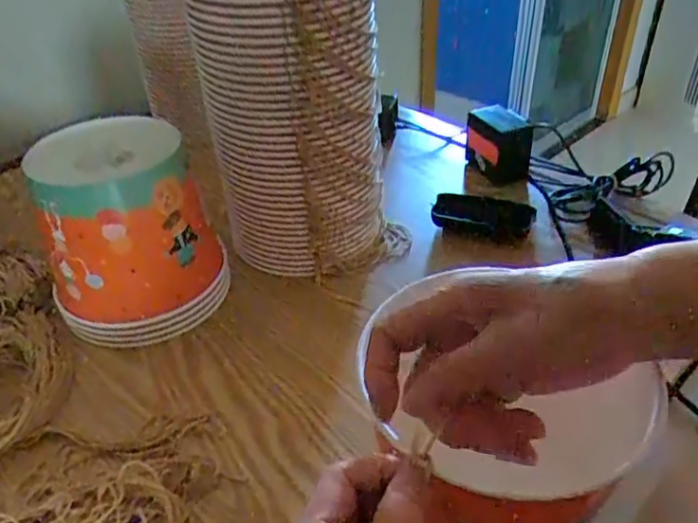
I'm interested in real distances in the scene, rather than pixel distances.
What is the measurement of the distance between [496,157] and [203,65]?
0.399 metres

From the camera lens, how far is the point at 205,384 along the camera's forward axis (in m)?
0.500

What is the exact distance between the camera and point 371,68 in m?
0.529

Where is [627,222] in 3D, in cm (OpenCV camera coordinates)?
(31.0, -4.4, 65.8)

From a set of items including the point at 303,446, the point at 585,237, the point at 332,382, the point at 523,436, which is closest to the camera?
the point at 523,436

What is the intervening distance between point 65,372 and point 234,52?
0.304 m

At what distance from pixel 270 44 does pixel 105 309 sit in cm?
27.0

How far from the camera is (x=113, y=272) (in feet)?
1.645

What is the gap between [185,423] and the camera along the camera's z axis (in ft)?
1.533

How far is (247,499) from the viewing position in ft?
1.365

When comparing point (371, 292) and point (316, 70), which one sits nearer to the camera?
point (316, 70)

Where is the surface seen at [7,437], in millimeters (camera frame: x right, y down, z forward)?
(-261, 134, 451)

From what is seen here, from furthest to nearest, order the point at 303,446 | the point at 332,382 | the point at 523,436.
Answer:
the point at 332,382, the point at 303,446, the point at 523,436

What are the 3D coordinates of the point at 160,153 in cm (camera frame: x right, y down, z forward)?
(-16.3, -9.3, 51.2)

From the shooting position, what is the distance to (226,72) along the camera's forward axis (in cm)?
49.9

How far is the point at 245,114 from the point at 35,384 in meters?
0.287

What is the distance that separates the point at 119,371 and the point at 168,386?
0.161 feet

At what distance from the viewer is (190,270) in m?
0.546

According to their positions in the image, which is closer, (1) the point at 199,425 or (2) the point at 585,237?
(1) the point at 199,425

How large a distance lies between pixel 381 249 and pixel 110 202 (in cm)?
27.7

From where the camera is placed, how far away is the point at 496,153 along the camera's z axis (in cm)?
75.2

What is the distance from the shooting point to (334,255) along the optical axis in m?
0.593

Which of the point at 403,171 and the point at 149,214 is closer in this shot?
the point at 149,214
